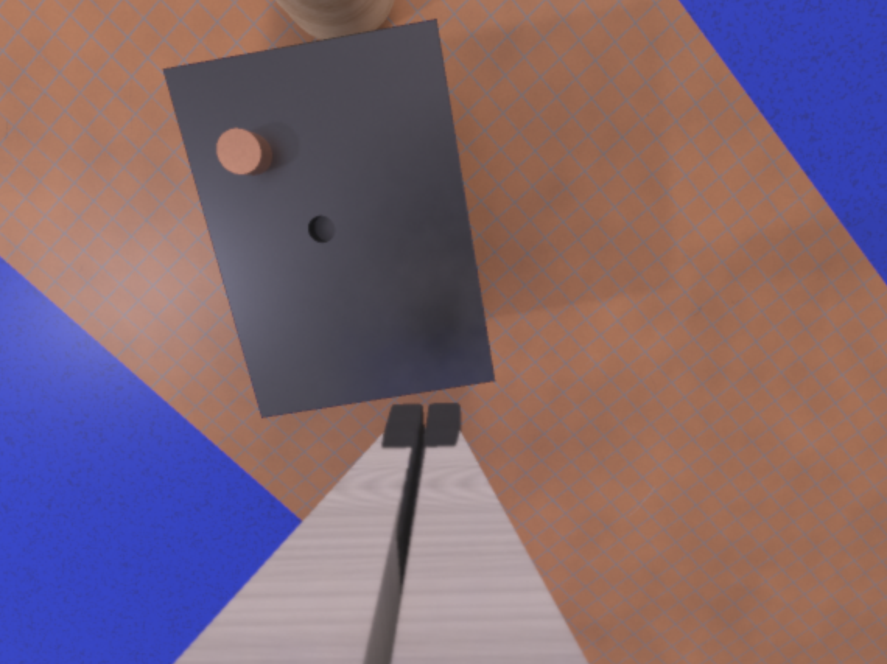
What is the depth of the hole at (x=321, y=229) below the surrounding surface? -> ~0.6 cm
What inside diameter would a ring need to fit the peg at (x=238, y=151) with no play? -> ~1.2 cm
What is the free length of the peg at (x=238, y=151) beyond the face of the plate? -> ~0.7 cm
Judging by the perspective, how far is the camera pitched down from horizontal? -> ~73°
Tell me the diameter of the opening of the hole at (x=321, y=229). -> ~0.8 cm
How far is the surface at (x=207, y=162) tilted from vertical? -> ~90°
